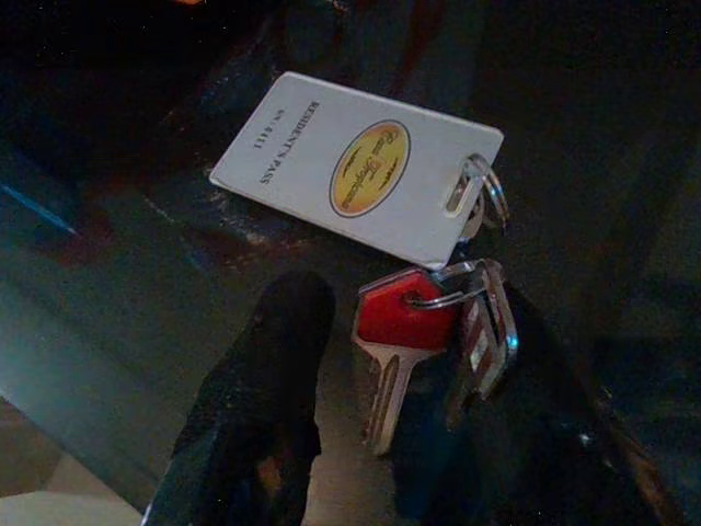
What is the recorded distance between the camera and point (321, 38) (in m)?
0.17

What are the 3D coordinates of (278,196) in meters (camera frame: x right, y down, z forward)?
(-0.025, -0.024, 0.139)

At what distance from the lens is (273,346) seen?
7.3 centimetres

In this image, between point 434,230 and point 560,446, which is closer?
point 560,446

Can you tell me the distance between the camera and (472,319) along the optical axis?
8.4 centimetres

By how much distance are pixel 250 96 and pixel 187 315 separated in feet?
0.28

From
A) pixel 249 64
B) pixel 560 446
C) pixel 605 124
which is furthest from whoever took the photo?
pixel 249 64

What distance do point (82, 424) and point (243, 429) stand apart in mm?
104

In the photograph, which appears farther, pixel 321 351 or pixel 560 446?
pixel 321 351

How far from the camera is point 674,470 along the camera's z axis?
109 mm

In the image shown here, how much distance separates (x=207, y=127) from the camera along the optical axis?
0.16 meters

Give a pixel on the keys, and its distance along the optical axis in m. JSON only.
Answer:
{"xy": [422, 341], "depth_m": 0.096}

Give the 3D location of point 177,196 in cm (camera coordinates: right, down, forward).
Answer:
(-6.3, -2.7, 15.5)

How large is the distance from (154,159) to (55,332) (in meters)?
0.07

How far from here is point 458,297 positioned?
0.09 meters

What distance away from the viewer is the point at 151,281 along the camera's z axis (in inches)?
5.73

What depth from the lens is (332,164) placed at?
0.14m

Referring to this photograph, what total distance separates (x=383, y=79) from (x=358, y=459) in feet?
0.42
